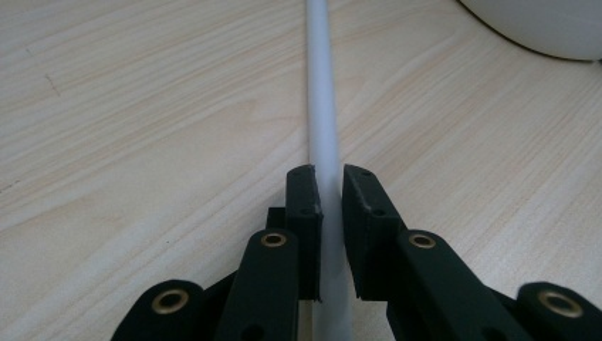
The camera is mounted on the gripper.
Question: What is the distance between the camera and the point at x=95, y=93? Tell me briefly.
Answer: Around 14.6 cm.

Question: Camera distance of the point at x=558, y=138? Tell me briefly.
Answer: Maybe 13.8 cm.

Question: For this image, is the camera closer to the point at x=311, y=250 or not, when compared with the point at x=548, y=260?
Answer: yes

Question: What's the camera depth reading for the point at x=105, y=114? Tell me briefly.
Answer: About 14.0 cm.

